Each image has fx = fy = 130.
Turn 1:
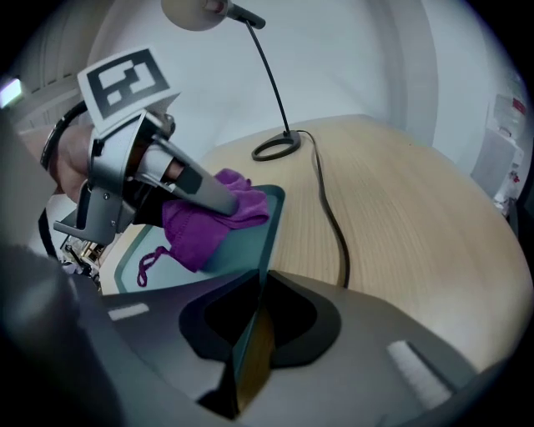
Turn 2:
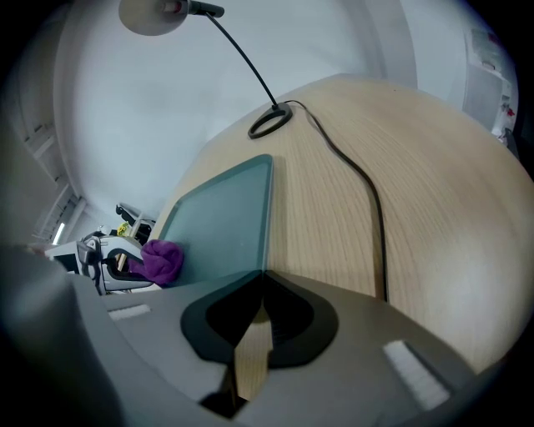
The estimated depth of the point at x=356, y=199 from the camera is 10.2 cm.
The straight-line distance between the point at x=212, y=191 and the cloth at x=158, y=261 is 17.1 cm.
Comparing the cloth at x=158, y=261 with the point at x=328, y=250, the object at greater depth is the cloth at x=158, y=261.
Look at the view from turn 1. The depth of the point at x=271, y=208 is 16.0 cm.
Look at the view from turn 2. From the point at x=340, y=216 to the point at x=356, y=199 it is 2.3 cm.
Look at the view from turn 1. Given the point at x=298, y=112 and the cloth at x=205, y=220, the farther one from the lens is the point at x=298, y=112.
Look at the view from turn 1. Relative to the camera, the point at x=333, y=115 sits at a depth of 51.5 cm.
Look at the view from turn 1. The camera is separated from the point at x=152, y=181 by 8.3 cm.
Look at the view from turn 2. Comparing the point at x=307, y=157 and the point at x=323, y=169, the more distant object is the point at x=307, y=157.
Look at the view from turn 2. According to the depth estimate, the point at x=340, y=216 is 10.4 cm from the camera.
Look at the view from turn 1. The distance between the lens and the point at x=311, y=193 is 16.6 cm.
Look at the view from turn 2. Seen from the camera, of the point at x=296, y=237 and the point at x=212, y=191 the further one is the point at x=212, y=191.
